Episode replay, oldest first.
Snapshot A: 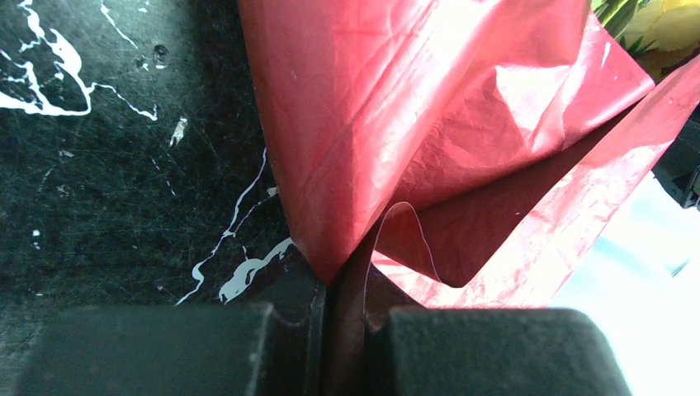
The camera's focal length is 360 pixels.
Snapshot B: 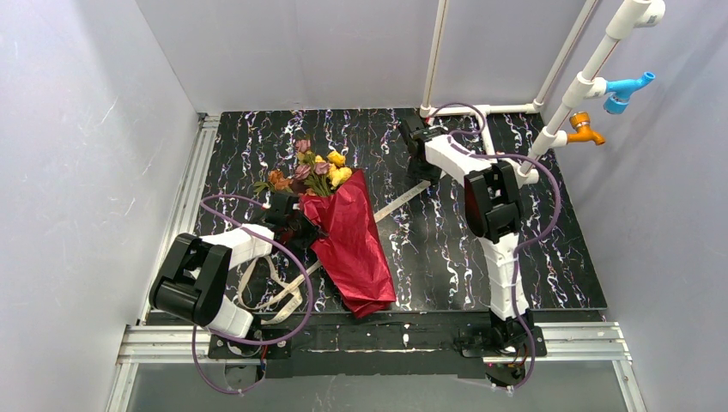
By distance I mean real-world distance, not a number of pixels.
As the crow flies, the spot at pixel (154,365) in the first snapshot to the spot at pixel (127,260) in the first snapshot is 3.2 inches.
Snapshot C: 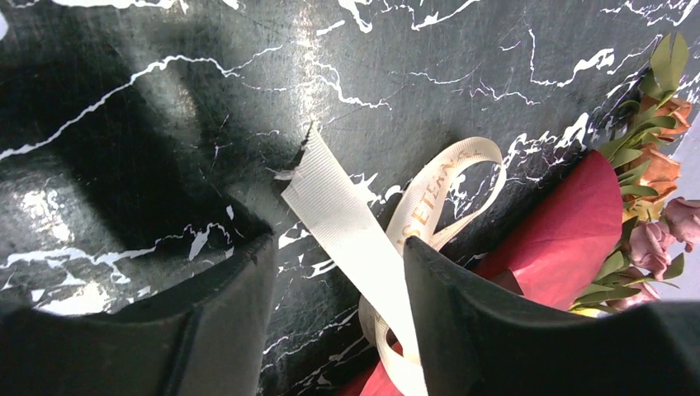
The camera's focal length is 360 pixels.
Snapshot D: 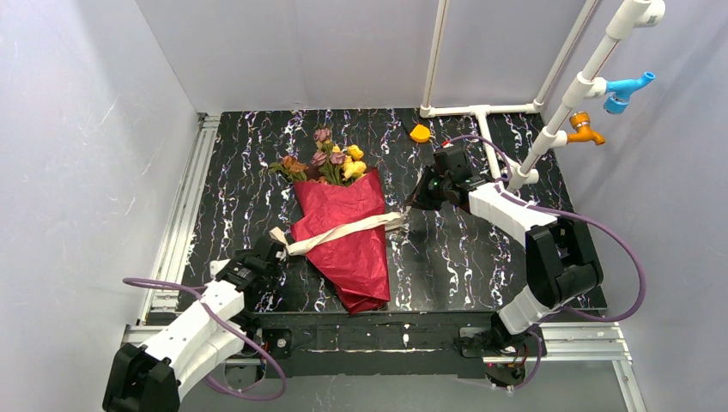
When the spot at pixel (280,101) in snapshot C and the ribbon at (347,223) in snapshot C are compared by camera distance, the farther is the ribbon at (347,223) in snapshot C.
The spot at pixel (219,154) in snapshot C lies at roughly 4.7 inches from the camera.
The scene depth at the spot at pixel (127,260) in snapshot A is 3.9 inches.
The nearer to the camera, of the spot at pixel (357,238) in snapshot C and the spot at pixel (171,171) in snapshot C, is the spot at pixel (171,171) in snapshot C.
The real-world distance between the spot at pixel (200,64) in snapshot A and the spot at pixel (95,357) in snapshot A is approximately 2.8 inches.
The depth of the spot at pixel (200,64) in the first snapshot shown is 3.3 inches.
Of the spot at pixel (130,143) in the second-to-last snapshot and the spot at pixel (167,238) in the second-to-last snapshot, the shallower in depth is the spot at pixel (130,143) in the second-to-last snapshot.
